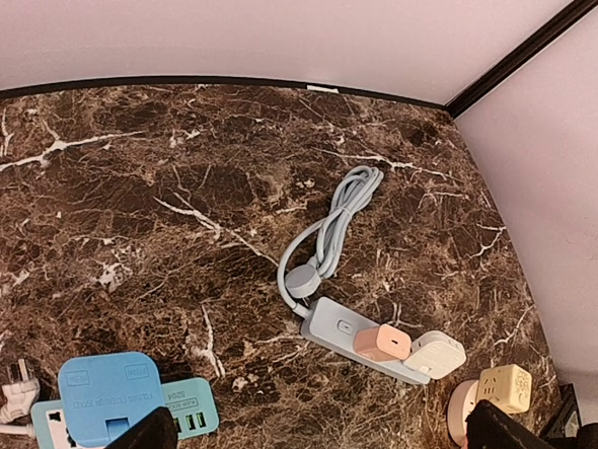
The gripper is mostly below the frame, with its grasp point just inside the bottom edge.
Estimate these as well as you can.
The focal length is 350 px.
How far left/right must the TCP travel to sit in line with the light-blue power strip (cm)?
Around 10.7 cm to the left.
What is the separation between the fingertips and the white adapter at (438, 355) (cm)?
Approximately 30.2 cm.
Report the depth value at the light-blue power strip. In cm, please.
Its depth is about 25.4 cm.
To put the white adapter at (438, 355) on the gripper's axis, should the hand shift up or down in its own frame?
Move down.
